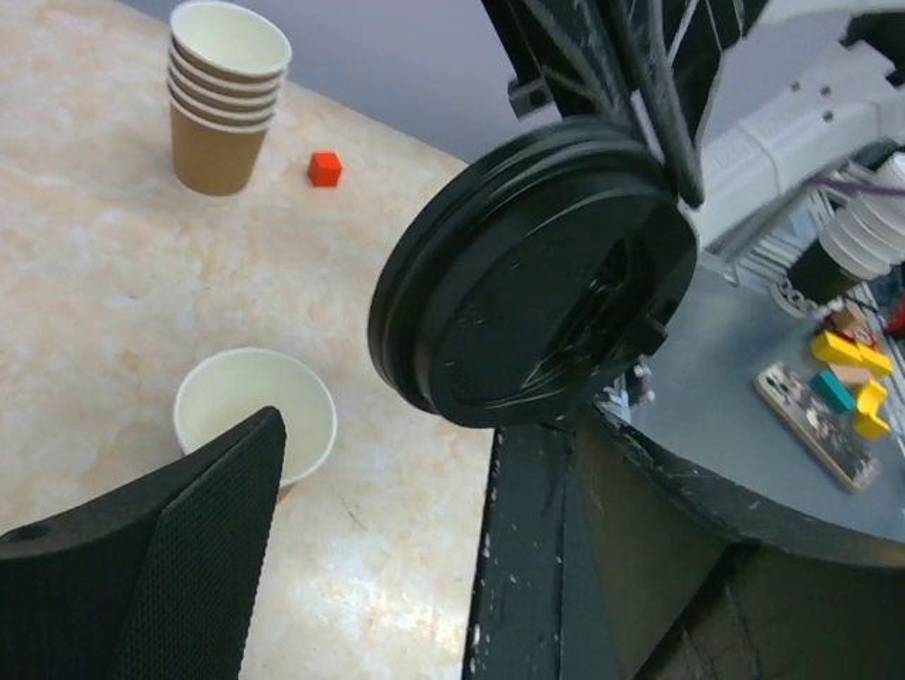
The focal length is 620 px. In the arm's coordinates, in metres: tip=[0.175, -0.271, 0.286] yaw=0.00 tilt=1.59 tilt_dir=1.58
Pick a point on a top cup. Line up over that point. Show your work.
Top cup: pixel (231, 44)
Where the gripper would land: (428, 418)
Offset right in the image ≈ -0.117 m
Offset up in the image ≈ 0.382 m
Image right, in the arm's axes = (cos(yaw), sin(yaw)) = (cos(0.00), sin(0.00)) = (1.000, 0.000)
Image up, in the arm's axes = (-sin(yaw), cos(yaw)) = (0.000, 1.000)
Move = offset right · image right + offset up · image up = -0.117 · (1.000, 0.000) + 0.382 · (0.000, 1.000) = (-0.117, 0.382) m
Target = tip + move = (0.175, -0.271) + (-0.117, 0.382) = (0.058, 0.111) m
Length of the move = √((-0.117)² + 0.382²) = 0.400 m
Lined up already (within 0.02 m)? 0.400 ≥ 0.02, so no
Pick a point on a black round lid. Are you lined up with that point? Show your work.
Black round lid: pixel (532, 283)
Where the gripper would land: (428, 418)
Offset right in the image ≈ 0.012 m
Offset up in the image ≈ 0.014 m
Image right, in the arm's axes = (cos(yaw), sin(yaw)) = (cos(0.00), sin(0.00)) = (1.000, 0.000)
Image up, in the arm's axes = (-sin(yaw), cos(yaw)) = (0.000, 1.000)
Move = offset right · image right + offset up · image up = 0.012 · (1.000, 0.000) + 0.014 · (0.000, 1.000) = (0.012, 0.014) m
Target = tip + move = (0.175, -0.271) + (0.012, 0.014) = (0.187, -0.257) m
Length of the move = √(0.012² + 0.014²) = 0.018 m
Lined up (within 0.02 m)? 0.018 < 0.02, so yes
